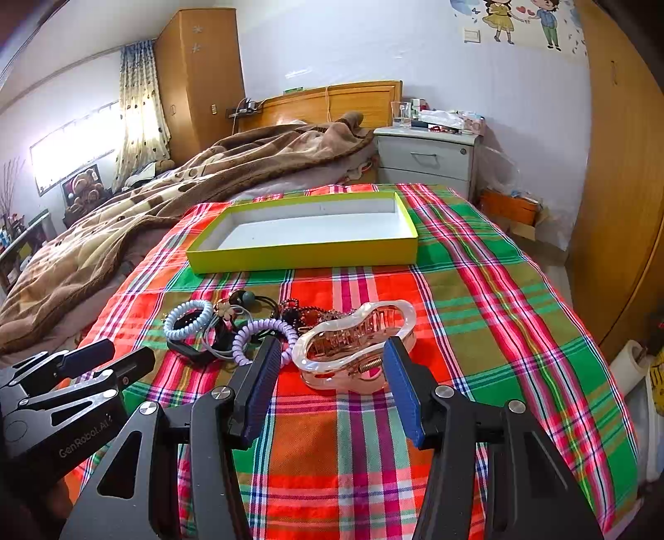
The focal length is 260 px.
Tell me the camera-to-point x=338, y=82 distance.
Around 129.4 centimetres
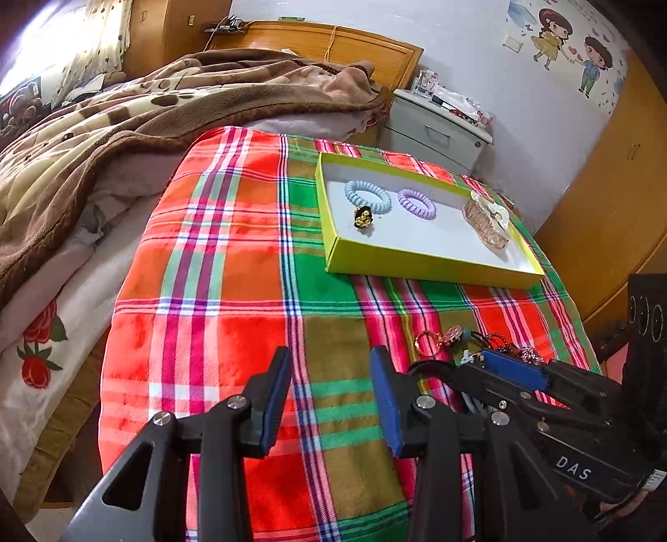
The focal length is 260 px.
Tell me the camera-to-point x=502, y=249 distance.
Around 29.7 centimetres
